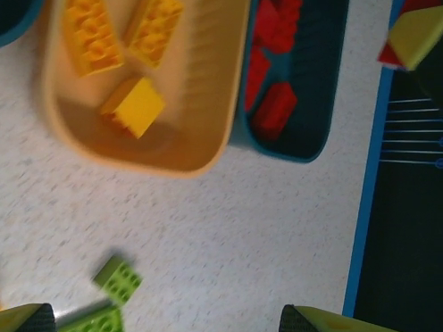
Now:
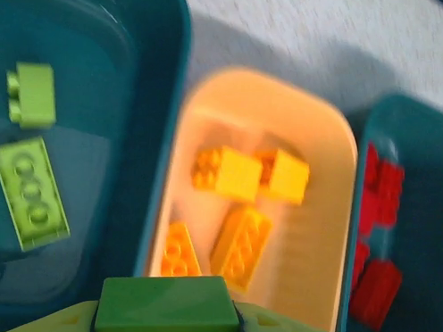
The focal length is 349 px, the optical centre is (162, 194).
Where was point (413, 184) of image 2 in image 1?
[309, 16]
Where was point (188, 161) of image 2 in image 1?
out of view
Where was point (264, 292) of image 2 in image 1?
[177, 88]
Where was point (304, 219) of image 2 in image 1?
[211, 14]
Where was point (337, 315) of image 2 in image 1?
[237, 86]
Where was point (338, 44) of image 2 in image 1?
out of view
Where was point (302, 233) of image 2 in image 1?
[209, 27]
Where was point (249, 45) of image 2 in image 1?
out of view
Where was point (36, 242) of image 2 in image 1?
out of view
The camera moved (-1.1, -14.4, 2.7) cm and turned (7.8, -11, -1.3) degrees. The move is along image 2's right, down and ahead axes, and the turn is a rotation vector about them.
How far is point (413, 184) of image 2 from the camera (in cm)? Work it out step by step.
Same point in image 1: (309, 16)
Lens distortion: small
With the camera's turn undone = (309, 16) rotated by (-7.8, 11, 1.3) degrees = (388, 62)
Disparity in y = 62 - 184 = -122 px
Pixels from centre = 62 - 194 = -132 px
Depth = (focal length * move down - pixels from centre * move ahead) / disparity = (349 * (-14.4) - (-132) * 2.7) / (-122) = (-5025.6 - (-356.4)) / (-122) = -4669.2 / (-122) = 38.3 cm
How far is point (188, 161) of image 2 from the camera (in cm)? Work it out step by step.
Same point in image 1: out of view, so can't triangulate
Estimated depth ≈ 27.7 cm
